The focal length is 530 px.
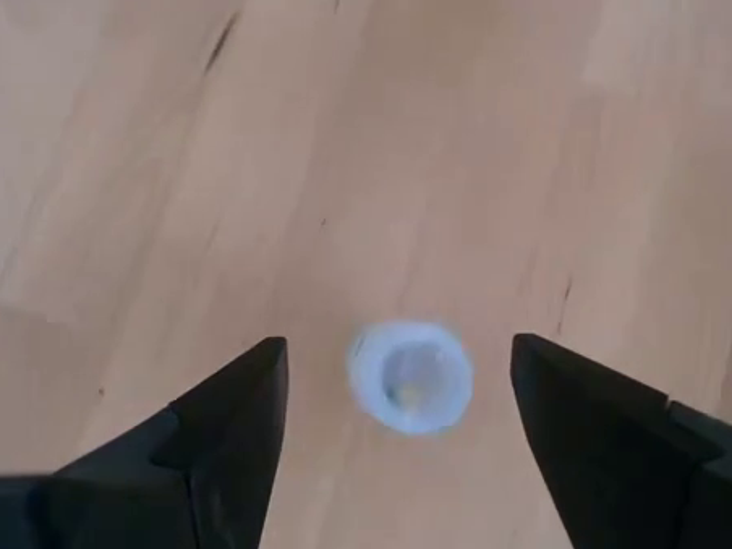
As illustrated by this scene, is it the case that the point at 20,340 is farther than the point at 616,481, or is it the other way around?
the point at 20,340

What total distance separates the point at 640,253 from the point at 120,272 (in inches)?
8.26

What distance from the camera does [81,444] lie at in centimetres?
19.2

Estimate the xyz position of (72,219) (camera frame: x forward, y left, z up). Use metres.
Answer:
(0.199, 0.113, 0.021)

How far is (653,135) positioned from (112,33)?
229mm

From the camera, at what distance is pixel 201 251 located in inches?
7.99

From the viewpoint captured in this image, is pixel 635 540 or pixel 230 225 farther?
pixel 230 225

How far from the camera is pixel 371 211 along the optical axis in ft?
0.692

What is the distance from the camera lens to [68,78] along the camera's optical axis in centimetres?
20.5

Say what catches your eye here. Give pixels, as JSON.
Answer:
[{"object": "small clear medicine bottle", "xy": [410, 376]}]

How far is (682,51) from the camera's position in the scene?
0.232 metres

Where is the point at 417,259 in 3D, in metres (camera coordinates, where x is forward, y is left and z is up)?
(0.211, -0.020, 0.006)

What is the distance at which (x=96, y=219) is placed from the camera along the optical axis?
0.657ft

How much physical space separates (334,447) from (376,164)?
0.113 meters

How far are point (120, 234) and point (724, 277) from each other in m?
0.248

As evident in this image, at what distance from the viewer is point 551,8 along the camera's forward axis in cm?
22.8

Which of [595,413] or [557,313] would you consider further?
[557,313]

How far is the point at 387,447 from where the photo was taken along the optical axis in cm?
20.2
